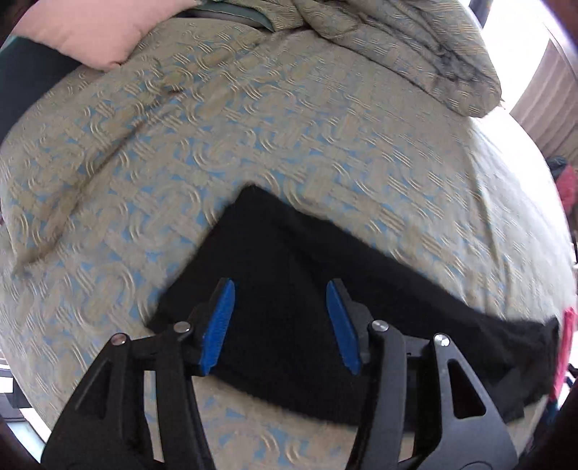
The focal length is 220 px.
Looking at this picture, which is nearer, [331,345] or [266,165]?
[331,345]

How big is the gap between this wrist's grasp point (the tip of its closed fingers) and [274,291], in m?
0.036

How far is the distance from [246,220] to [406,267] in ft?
0.524

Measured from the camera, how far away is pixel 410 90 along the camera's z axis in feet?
1.087

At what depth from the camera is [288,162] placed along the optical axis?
231 mm

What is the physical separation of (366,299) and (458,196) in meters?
0.217

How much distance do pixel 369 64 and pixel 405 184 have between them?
1.088ft

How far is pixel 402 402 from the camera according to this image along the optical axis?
0.040 meters

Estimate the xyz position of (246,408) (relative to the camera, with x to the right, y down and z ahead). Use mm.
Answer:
(-27, 137, 129)

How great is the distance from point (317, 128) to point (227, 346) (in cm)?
25.5

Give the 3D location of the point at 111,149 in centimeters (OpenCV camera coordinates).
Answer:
(-22.0, -10.6, 20.7)

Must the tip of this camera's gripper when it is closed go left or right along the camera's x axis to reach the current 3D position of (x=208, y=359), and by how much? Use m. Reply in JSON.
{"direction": "left", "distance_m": 0.026}

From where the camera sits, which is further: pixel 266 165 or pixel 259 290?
pixel 266 165

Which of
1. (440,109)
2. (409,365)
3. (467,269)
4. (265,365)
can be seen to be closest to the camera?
(409,365)

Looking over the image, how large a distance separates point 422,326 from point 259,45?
0.532 meters

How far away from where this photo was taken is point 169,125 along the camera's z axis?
9.46 inches

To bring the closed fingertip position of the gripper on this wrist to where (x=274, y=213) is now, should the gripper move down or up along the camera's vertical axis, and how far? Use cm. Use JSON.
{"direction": "up", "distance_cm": 5.0}

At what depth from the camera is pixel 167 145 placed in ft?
0.750

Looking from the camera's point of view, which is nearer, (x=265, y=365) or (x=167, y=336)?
(x=167, y=336)

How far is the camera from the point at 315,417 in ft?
0.421

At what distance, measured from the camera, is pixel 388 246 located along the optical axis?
20.3cm

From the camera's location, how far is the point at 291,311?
0.521 ft

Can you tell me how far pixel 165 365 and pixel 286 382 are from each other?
119mm

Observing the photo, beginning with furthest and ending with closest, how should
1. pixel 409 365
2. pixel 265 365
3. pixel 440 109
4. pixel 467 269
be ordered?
pixel 440 109 → pixel 467 269 → pixel 265 365 → pixel 409 365

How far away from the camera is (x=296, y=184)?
0.727 ft

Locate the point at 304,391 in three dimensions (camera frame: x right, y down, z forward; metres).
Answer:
(0.017, 0.123, 0.138)

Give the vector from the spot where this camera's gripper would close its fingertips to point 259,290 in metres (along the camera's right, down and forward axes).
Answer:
(-0.017, 0.010, 0.034)
